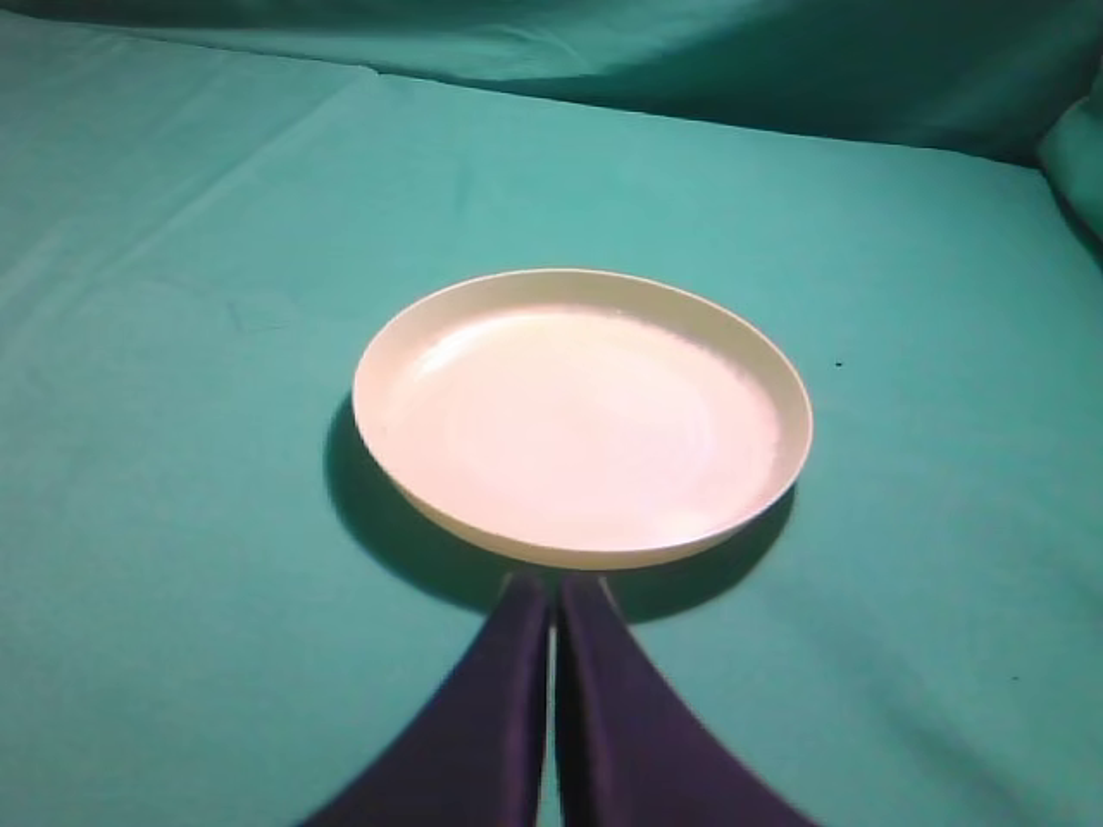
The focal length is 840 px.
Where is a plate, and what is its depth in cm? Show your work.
Location: (573, 417)
Opposite edges: (353, 381), (806, 456)
Size in pixels = sqrt((806 - 353)^2 + (456 - 381)^2) = 459 px
True size: about 17.8 cm
Distance from the camera = focal length * true size / size in pixels = 840 * 17.8 / 459 = 32.6 cm
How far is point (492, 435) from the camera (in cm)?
34.7
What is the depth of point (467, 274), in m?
0.455
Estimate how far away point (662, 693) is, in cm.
8.4
